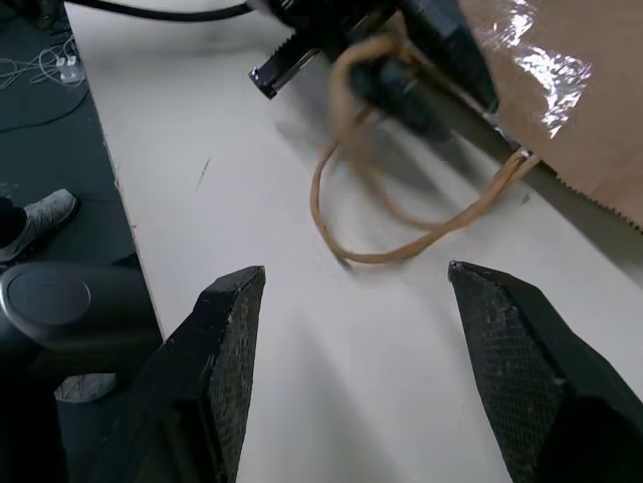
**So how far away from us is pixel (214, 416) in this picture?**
The depth is 0.061 m.

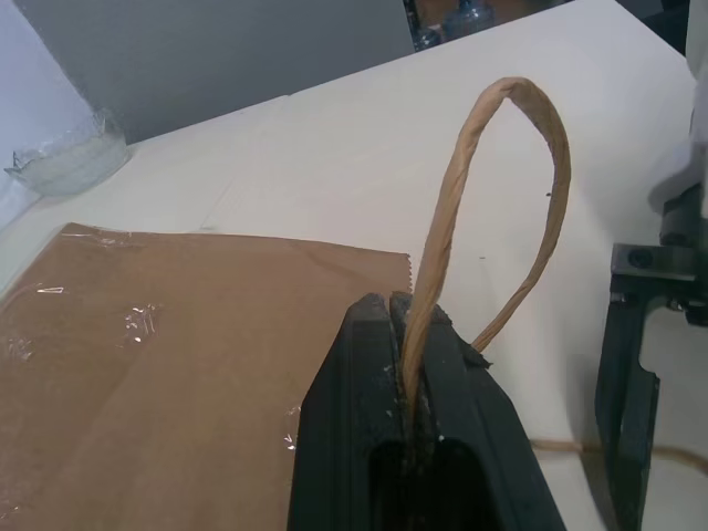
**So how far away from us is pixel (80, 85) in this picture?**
The depth is 0.737 m.

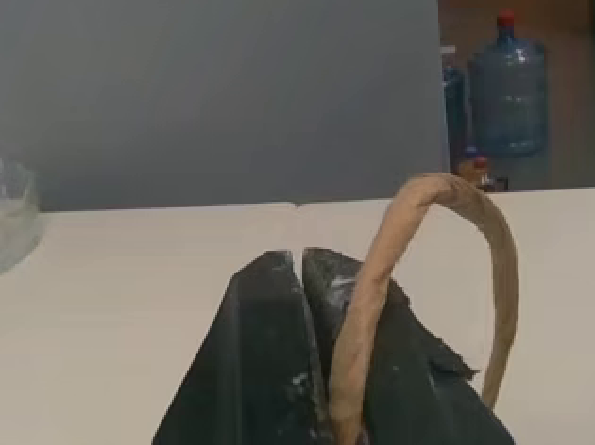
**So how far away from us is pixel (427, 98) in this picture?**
The depth is 0.891 m.

